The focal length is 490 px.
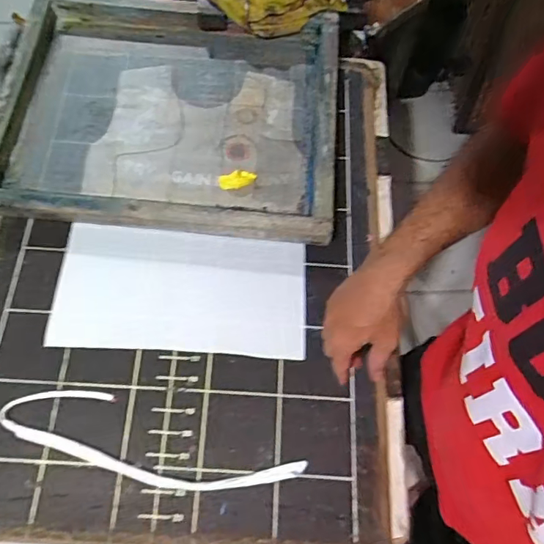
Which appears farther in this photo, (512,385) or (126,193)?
(126,193)

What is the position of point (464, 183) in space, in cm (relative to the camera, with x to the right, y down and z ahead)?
(18.4, -8.5, 46.9)

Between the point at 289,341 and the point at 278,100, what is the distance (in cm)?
43.8

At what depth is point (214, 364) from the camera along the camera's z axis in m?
0.689

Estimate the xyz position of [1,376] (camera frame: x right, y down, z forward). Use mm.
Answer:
(-370, 143, 663)

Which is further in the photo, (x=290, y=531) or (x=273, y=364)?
(x=273, y=364)

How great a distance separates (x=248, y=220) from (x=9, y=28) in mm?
1812

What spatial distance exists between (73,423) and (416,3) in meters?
1.251

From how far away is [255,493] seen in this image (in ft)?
2.063

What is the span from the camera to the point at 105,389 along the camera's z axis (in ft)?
2.179

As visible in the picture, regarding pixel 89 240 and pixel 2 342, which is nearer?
pixel 2 342

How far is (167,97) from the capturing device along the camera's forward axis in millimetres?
860

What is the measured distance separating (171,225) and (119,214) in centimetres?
7.9

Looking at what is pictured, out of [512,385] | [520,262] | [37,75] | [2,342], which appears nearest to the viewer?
[520,262]

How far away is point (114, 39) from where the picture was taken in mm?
892

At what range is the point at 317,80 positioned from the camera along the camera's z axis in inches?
34.95

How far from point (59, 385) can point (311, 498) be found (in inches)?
14.46

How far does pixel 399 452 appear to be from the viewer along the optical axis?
65.7 centimetres

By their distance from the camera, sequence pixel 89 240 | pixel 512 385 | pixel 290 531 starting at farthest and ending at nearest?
pixel 89 240 → pixel 290 531 → pixel 512 385

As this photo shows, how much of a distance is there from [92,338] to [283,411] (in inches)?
11.34

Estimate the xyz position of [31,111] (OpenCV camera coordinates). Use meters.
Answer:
(-0.414, -0.277, 0.824)

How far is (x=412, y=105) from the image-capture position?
1852 mm

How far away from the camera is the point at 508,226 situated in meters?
0.313
